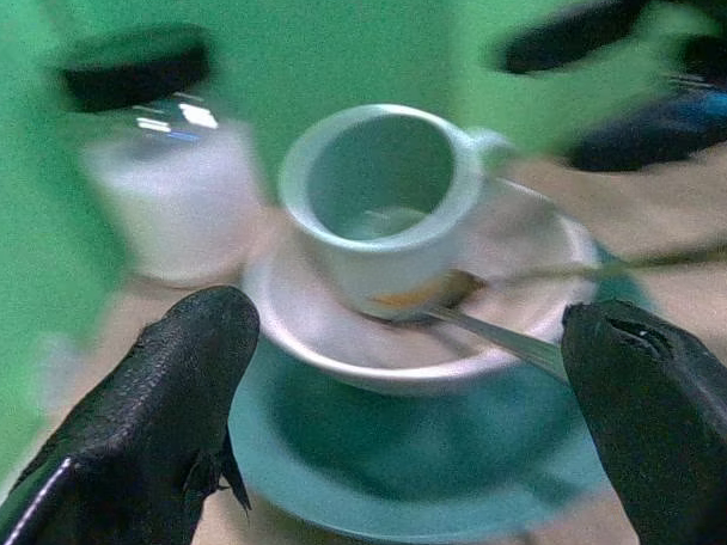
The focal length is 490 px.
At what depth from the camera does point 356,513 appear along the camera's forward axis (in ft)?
0.561

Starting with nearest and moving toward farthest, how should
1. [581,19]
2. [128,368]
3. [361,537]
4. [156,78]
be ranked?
[128,368], [361,537], [581,19], [156,78]

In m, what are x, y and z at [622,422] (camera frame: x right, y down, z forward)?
(0.041, 0.024, 0.078)

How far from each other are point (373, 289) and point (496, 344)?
68 mm

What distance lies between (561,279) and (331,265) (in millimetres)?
100

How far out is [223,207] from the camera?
34.0 cm

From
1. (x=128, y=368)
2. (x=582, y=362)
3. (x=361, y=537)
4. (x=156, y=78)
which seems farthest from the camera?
(x=156, y=78)

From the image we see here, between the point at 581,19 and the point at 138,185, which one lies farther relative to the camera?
the point at 138,185

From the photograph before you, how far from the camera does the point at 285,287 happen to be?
0.756ft

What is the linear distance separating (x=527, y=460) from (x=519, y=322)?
0.189ft

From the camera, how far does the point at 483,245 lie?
0.270 meters

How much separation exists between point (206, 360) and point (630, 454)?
0.222ft

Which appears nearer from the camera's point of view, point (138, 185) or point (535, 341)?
point (535, 341)

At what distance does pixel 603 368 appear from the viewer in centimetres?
8.3

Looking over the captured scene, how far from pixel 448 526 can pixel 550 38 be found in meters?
0.202

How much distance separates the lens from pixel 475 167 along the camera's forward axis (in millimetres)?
208

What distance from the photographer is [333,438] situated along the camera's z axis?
21.9 cm

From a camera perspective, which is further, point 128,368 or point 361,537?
point 361,537

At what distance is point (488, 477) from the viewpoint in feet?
0.651

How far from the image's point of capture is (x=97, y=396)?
6.3 centimetres

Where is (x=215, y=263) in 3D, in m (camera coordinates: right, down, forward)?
(-0.105, -0.006, 0.348)

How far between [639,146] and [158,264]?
29.3 centimetres

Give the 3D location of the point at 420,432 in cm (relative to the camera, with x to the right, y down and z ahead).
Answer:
(2.5, 7.1, 21.8)
